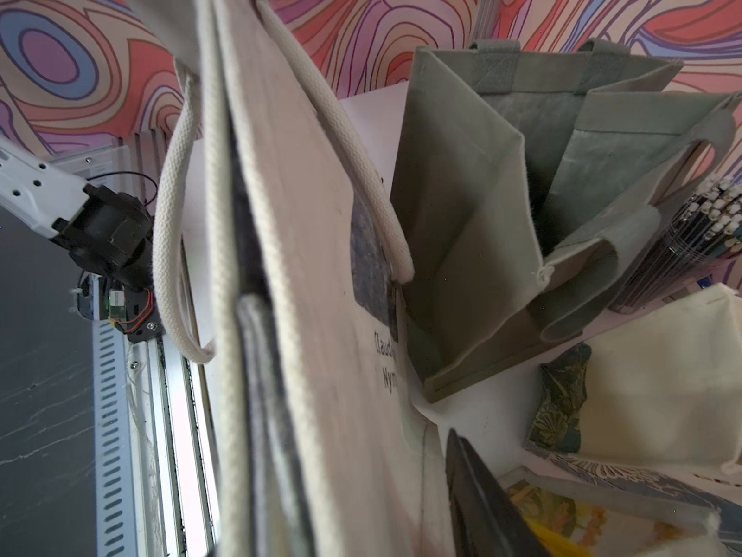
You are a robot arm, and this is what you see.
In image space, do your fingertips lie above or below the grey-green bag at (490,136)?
Below
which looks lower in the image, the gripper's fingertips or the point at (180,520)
The point at (180,520)
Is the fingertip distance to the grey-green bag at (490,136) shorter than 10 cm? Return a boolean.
False
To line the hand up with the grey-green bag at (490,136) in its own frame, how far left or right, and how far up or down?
Right 7.3 cm, up 7.4 cm
